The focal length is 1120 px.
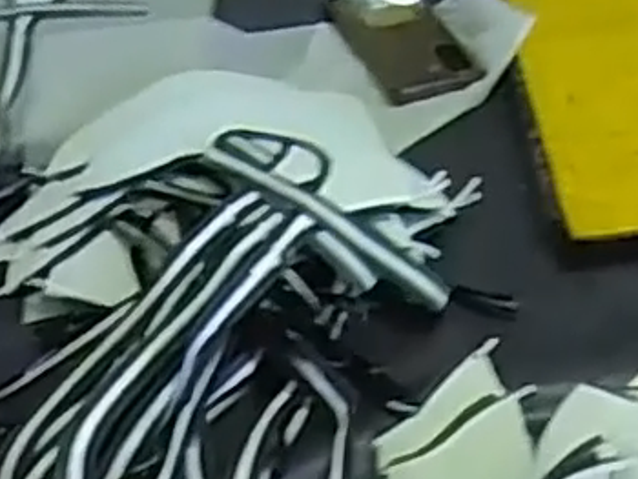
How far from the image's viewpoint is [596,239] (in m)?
0.641

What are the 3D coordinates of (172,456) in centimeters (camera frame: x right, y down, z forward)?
(-7.2, 10.7, 54.7)

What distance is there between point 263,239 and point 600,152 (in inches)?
9.17

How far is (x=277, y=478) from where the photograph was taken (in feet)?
1.797

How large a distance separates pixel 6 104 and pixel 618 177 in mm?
428

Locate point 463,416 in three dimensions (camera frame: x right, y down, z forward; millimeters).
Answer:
(74, 90, 564)

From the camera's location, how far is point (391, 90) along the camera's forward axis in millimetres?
825

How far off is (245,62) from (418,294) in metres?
0.314

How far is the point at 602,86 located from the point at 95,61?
376 mm

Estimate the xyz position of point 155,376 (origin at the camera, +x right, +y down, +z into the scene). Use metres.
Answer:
(-0.082, 0.069, 0.566)

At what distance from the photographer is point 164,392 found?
56.3 centimetres

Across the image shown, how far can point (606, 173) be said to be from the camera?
2.269 ft

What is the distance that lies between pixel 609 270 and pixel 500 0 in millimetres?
284

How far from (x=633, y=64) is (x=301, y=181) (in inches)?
10.95

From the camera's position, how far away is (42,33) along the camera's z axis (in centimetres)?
88.0

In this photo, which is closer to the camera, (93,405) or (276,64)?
(93,405)

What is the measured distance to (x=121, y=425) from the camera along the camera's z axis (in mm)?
546

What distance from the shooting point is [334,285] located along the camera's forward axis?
64.1cm

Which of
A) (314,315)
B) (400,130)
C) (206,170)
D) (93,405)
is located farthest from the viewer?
(400,130)

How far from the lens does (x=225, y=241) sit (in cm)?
63.6

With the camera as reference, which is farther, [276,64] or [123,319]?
[276,64]

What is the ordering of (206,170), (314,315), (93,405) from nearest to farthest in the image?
1. (93,405)
2. (314,315)
3. (206,170)

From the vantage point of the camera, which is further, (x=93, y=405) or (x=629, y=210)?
(x=629, y=210)
